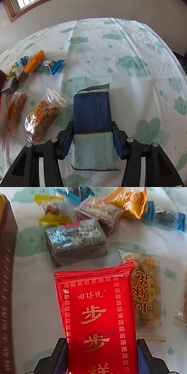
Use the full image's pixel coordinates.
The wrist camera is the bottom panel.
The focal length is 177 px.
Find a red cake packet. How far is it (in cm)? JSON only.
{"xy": [100, 333], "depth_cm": 10.1}
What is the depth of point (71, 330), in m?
0.10
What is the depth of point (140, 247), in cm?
20.4
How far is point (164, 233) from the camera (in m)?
0.22
